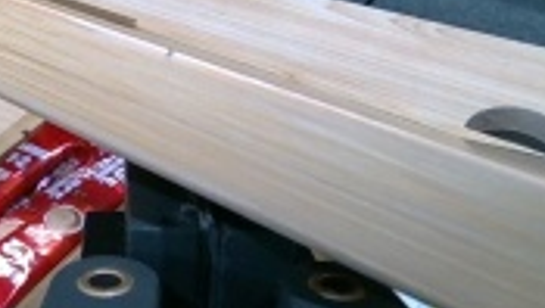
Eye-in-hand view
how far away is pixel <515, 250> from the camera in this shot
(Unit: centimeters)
I'd estimate 6.4 cm.
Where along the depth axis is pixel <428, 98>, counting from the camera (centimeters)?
Somewhere near 41.8 cm.
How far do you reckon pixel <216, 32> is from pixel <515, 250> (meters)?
That's roughly 0.425 m.
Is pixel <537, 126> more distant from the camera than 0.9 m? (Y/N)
N
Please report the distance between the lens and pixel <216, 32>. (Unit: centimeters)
The camera is 47.4 cm from pixel <216, 32>.
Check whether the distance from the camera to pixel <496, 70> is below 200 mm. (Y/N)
N
